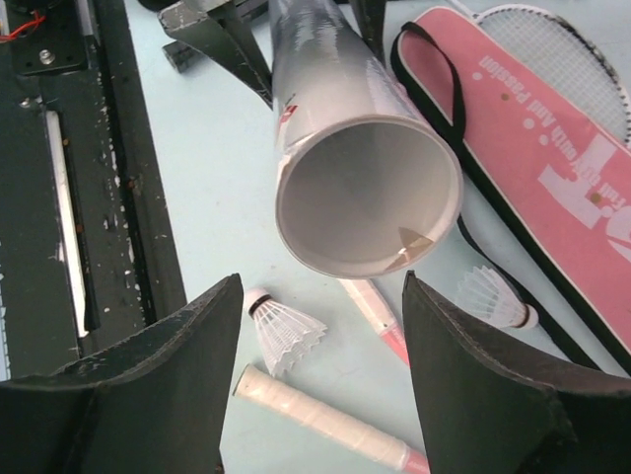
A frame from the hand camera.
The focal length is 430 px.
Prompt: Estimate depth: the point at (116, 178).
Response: About 433 millimeters.

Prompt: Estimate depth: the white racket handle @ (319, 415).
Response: About 373 millimeters.

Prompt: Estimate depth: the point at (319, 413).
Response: About 374 millimeters.

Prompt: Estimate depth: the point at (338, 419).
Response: About 374 millimeters.

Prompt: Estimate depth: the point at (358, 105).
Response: About 136 millimeters.

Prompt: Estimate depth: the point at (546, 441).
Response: About 54 millimeters.

